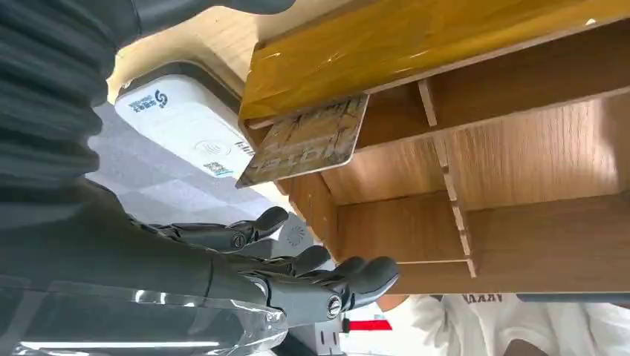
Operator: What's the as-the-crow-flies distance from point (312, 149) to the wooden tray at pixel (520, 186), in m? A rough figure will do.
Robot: Approx. 0.17 m
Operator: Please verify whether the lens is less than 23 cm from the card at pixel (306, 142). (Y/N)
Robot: Y
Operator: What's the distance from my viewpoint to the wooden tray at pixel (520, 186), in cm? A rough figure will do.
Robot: Approx. 23 cm
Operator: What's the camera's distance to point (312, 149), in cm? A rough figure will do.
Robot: Approx. 14 cm
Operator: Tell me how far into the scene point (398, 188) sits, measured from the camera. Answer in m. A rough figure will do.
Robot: Approx. 0.26 m
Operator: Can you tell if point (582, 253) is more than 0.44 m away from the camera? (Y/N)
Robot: N
